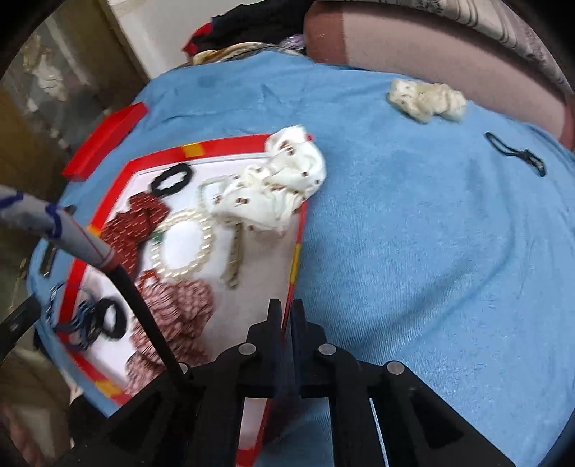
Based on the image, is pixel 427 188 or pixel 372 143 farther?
pixel 372 143

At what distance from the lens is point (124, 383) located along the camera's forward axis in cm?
13.4

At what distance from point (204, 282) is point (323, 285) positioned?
0.090m

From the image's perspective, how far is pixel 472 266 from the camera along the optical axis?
132mm

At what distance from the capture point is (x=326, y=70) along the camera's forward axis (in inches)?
13.00

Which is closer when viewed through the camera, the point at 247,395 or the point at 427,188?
the point at 247,395

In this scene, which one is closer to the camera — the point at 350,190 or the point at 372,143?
the point at 350,190

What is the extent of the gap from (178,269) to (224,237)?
48 mm

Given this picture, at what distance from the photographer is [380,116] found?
22.4 centimetres

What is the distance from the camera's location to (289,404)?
0.390 feet

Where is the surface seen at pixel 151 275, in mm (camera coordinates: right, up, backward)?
(-118, -24, -171)

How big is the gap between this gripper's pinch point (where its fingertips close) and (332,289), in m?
0.041

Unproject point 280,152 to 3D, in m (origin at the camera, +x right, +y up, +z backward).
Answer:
(-0.003, 0.066, -0.142)

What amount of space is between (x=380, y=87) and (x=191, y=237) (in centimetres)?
35.4

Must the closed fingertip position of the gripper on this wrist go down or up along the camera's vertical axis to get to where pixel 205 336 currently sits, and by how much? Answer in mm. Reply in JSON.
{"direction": "down", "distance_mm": 28}

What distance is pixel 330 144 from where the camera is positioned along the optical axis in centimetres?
21.2

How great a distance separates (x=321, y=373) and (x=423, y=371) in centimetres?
10.0

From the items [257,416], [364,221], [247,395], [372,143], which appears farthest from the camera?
[372,143]

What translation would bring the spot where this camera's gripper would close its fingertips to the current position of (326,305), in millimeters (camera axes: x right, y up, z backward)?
(28, -4, -19)

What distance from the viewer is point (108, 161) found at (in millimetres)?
320

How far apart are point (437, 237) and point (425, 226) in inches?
0.58

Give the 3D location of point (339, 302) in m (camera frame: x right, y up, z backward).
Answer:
(0.038, -0.038, -0.147)

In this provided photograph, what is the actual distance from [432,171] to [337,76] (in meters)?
0.264

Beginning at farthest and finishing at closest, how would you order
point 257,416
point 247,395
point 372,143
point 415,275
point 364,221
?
point 372,143 > point 364,221 > point 415,275 > point 257,416 > point 247,395

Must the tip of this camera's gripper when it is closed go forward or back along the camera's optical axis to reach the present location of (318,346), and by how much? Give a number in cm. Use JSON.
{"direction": "back", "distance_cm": 4.8}

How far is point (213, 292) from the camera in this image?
159 millimetres

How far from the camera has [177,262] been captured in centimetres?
17.5
